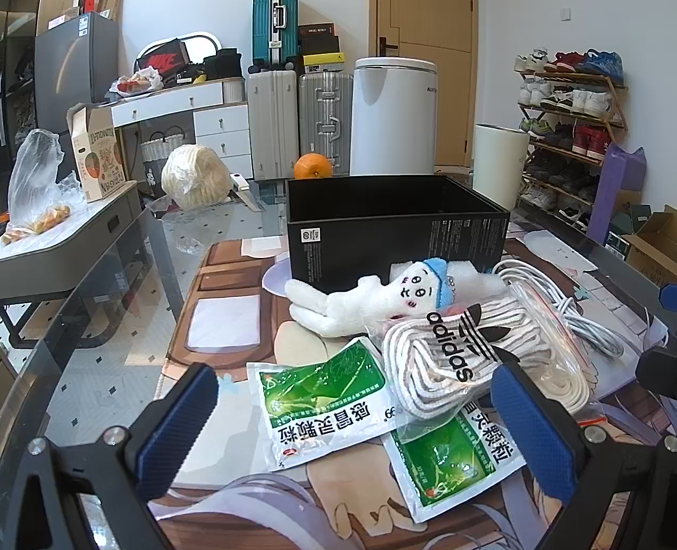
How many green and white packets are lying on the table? Two
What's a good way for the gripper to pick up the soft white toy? Close the jaws gently around the middle of its body and lift it slowly, so it isn't squashed or dropped.
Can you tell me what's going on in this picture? Two gripper jaws face a glass table holding a black box, a plush toy, green packets and bundled white cords, with suitcases and a rack of shoes in the room behind.
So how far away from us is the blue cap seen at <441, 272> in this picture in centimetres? Around 20.0 centimetres.
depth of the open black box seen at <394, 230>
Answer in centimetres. Around 22.6 centimetres.
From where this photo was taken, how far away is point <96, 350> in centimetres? Around 20.9 centimetres.
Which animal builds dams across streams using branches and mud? The beaver
